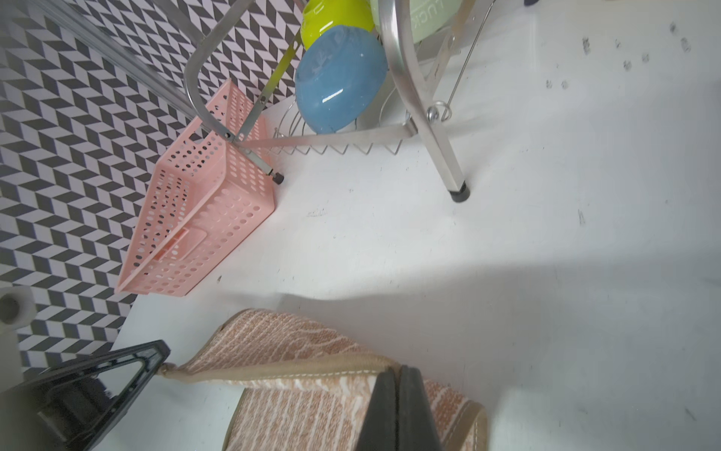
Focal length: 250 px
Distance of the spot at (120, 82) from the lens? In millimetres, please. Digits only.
586

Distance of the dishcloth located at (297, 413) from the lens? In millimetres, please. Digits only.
209

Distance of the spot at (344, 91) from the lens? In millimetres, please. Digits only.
240

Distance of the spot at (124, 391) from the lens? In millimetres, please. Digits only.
217

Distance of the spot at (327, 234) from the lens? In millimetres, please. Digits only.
285

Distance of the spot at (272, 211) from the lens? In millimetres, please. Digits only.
360

